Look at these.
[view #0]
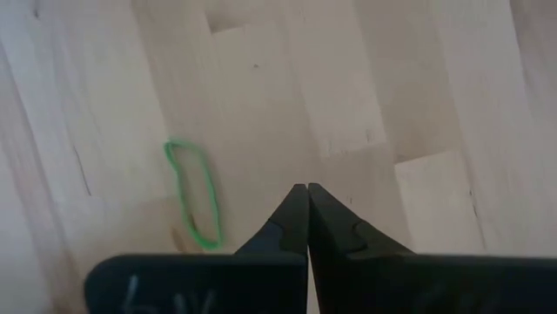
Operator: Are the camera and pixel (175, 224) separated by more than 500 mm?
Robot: nope
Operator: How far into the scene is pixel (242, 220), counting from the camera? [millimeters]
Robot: Close to 189 mm.
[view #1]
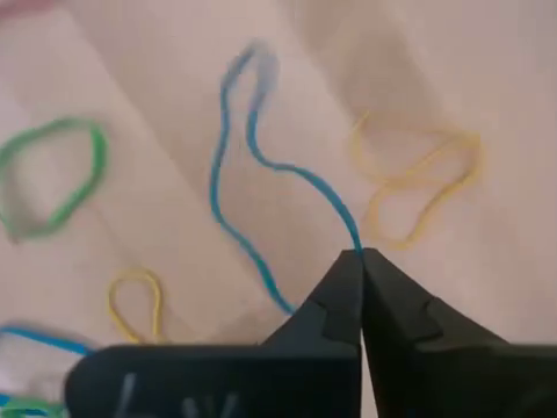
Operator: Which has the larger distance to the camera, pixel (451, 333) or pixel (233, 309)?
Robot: Pixel (233, 309), by depth.
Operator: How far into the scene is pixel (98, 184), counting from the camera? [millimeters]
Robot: 205 mm.
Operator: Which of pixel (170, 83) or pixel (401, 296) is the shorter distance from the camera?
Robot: The nearer one is pixel (401, 296).
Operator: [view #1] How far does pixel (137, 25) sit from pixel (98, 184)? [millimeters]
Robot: The distance is about 83 mm.
